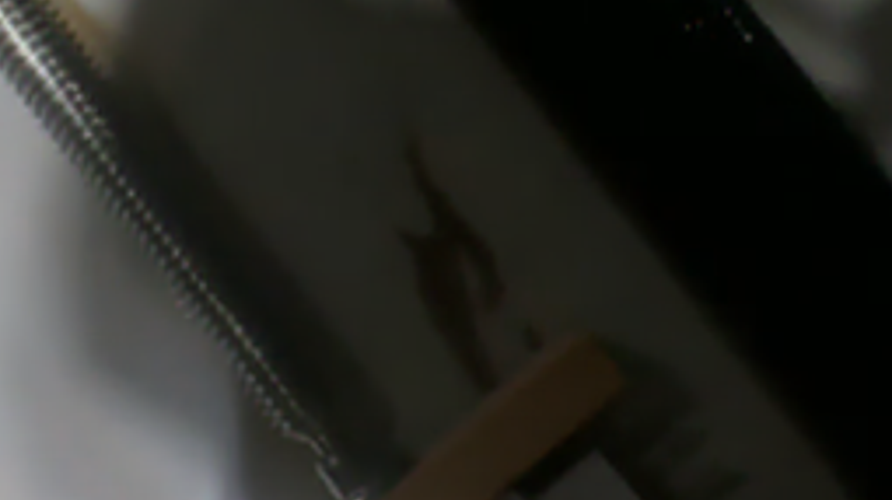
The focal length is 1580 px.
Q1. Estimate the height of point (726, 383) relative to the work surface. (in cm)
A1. 0.0 centimeters

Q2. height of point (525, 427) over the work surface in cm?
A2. 2.3 centimeters

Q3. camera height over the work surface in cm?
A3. 34.0 centimeters

